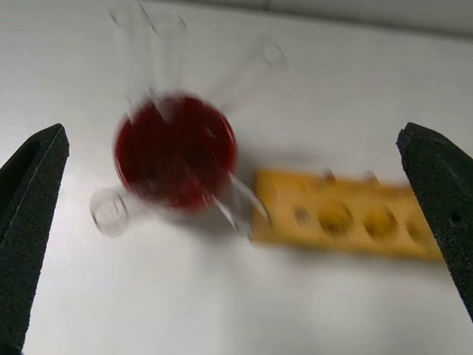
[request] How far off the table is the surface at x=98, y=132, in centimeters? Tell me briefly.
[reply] Its height is 0.0 centimetres.
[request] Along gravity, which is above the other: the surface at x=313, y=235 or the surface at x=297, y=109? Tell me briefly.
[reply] The surface at x=313, y=235 is higher.
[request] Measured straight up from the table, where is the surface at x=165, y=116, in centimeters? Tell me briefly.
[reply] Its height is 8.0 centimetres.
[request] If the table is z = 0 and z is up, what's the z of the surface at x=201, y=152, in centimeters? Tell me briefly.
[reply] It's 6.2 centimetres up.
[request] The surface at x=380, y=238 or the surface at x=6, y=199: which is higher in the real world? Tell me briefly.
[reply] The surface at x=6, y=199 is higher.
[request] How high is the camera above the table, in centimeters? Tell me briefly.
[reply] It's 36.7 centimetres up.
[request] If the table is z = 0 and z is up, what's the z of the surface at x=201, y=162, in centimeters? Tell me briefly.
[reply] Its height is 6.4 centimetres.
